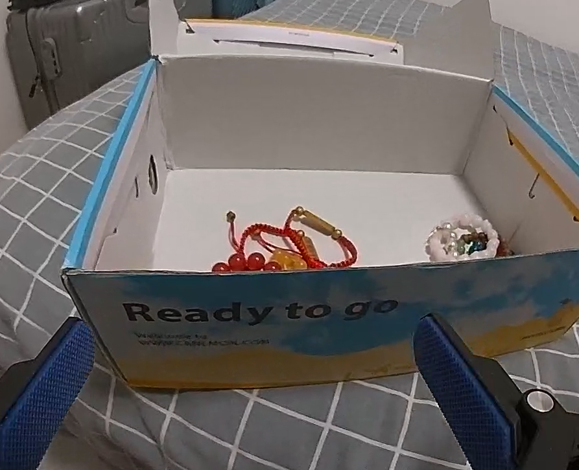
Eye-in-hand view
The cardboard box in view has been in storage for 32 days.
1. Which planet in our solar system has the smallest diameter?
Mercury
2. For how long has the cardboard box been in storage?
The cardboard box has been in storage for 32 days.
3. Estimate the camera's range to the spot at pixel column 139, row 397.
About 9.1 inches
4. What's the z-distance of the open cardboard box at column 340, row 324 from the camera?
About 7.3 inches
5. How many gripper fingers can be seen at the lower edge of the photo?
Two gripper fingers can be seen.
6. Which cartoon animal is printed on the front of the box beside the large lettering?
There is no cartoon animal there; the front has printed words over a blue and yellow background.
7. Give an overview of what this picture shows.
An open cardboard box sits on a grey fabric surface with a white grid pattern. Inside it are red corded and beaded jewellery on the left and a pale beaded piece on the right. A grey suitcase stands in the background, and gripper fingers show at the bottom.
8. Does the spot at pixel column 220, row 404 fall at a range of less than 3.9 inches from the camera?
Nope
